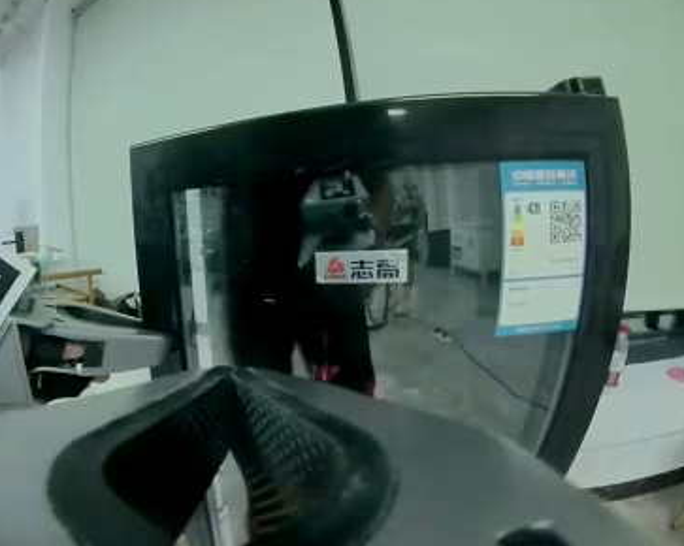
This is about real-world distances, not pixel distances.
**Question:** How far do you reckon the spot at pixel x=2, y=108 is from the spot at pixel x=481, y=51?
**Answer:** 122.8 inches

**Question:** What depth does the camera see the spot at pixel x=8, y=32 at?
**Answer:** 26.9 inches

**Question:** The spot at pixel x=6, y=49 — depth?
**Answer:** 30.6 inches

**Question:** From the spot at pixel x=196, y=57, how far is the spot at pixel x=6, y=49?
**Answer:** 89.2 inches

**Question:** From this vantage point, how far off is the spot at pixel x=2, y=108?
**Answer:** 36.4 inches

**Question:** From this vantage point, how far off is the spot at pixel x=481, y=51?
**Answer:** 29.4 inches

